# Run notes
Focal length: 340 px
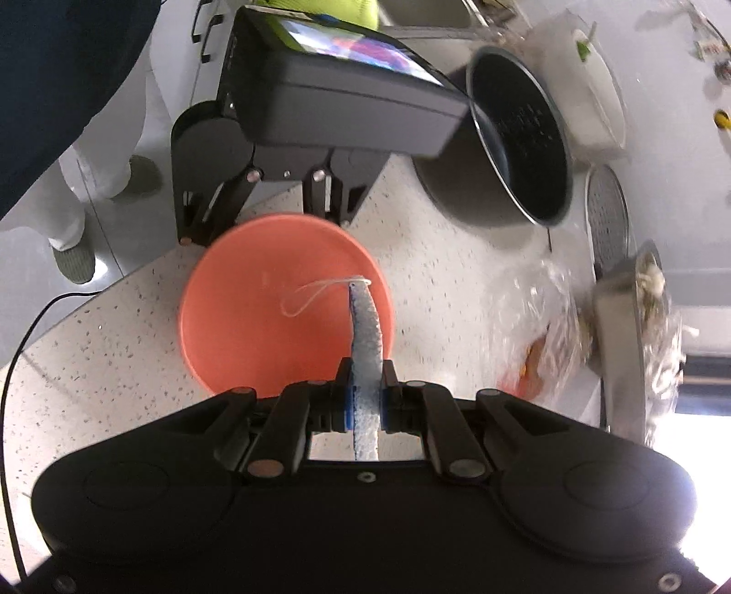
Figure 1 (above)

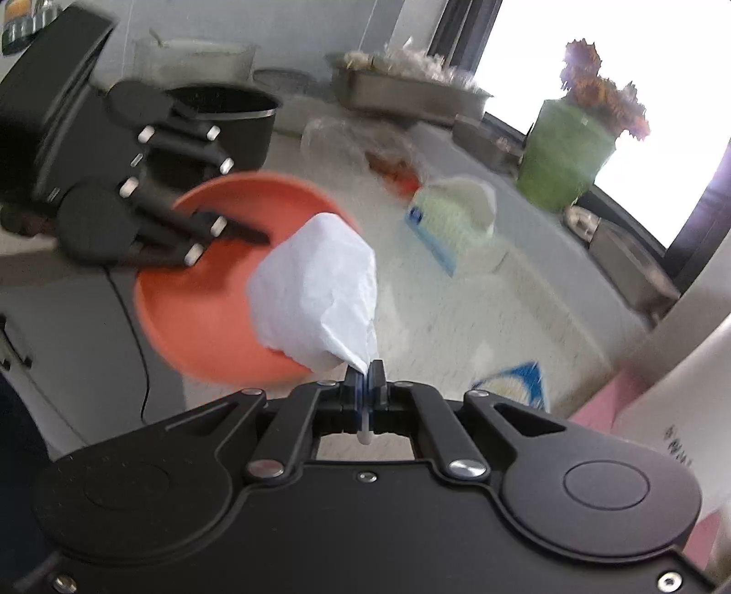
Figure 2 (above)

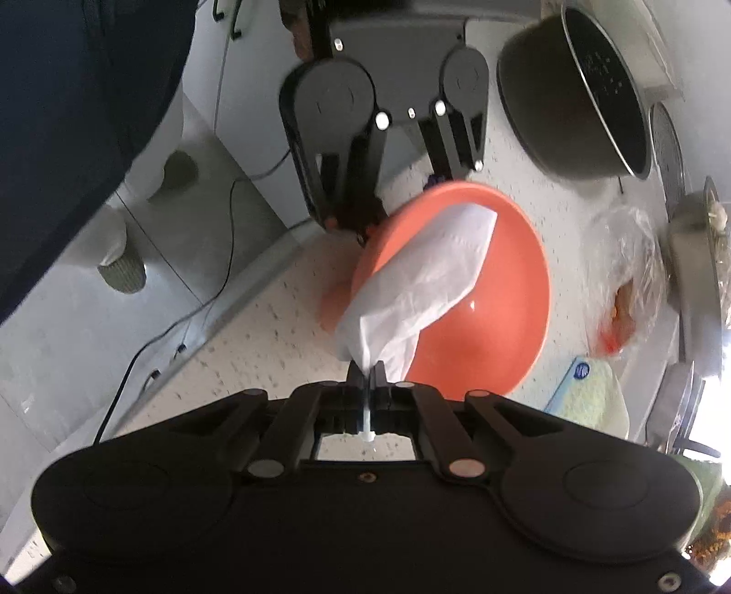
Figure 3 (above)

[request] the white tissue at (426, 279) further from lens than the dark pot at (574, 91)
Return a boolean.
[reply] false
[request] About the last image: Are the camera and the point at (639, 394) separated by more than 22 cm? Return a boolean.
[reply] true
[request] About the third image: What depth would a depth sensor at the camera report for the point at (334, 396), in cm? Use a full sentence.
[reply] Measured from the camera, the point at (334, 396) is 10 cm away.
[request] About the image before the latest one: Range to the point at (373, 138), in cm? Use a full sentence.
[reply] The camera sees the point at (373, 138) at a depth of 54 cm.
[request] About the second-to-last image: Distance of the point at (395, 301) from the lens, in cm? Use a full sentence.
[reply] The camera is separated from the point at (395, 301) by 36 cm.
